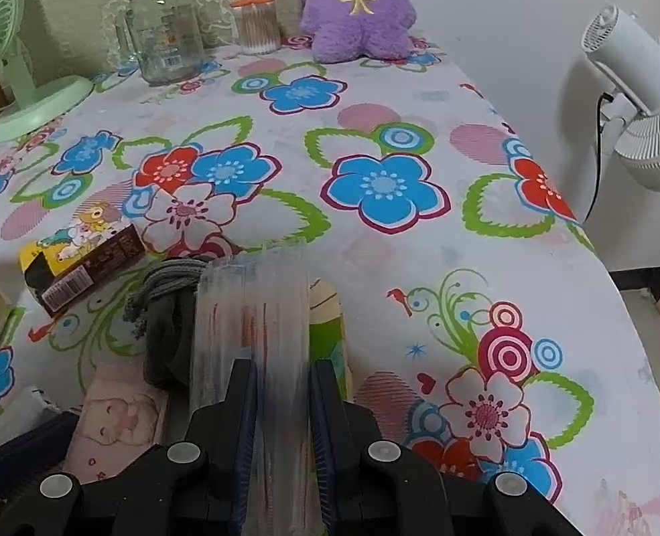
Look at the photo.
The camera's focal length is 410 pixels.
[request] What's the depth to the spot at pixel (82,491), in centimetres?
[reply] 6.2 cm
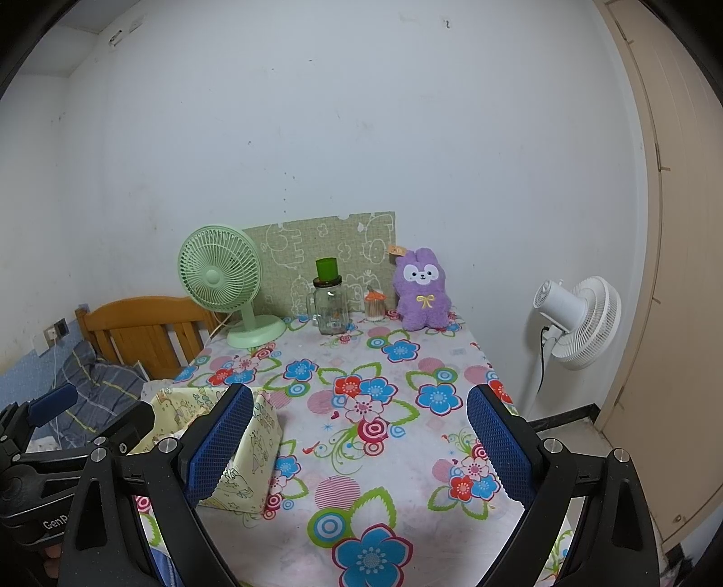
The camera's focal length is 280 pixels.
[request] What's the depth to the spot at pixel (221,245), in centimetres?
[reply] 54.6 cm
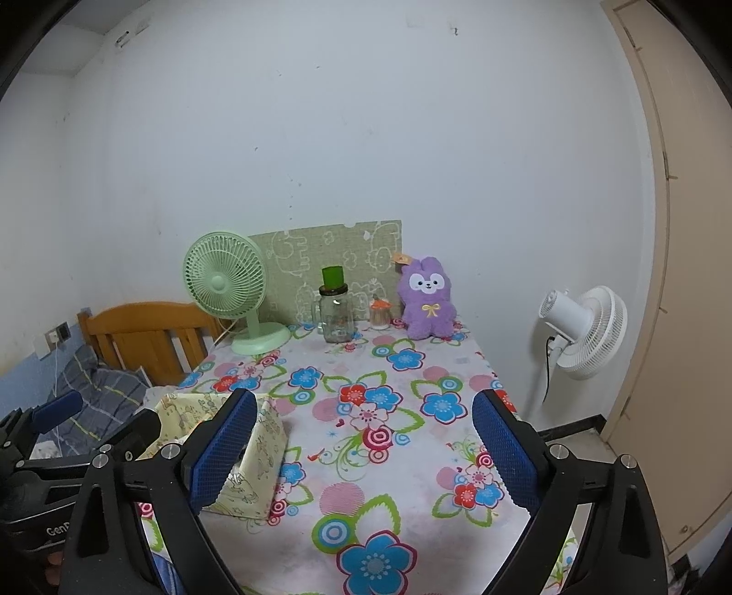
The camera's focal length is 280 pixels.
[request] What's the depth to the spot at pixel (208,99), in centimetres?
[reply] 58.7 cm
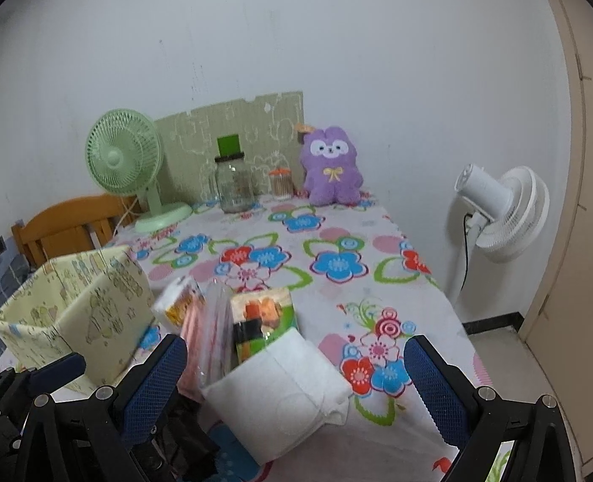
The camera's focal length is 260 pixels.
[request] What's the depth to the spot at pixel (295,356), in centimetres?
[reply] 17.5 cm
